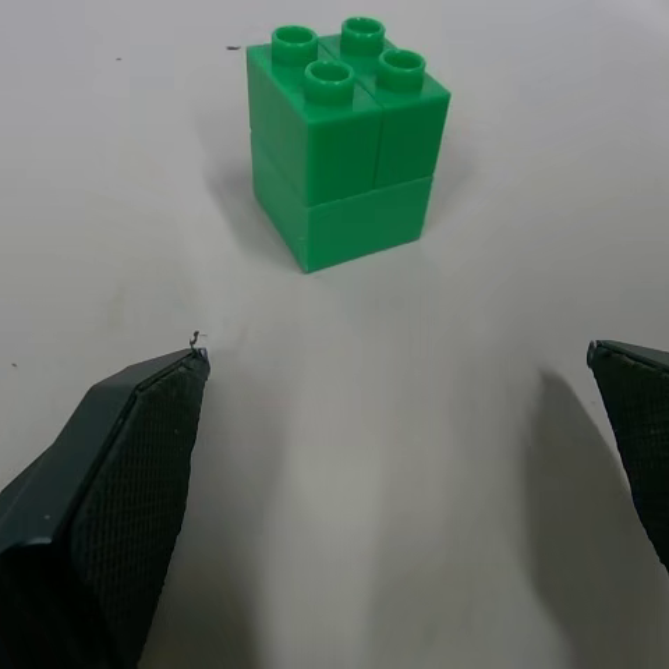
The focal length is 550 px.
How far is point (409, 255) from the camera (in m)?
0.130
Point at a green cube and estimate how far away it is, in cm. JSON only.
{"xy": [346, 141], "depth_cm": 10.2}
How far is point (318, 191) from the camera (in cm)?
10.7
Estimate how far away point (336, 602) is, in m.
0.083
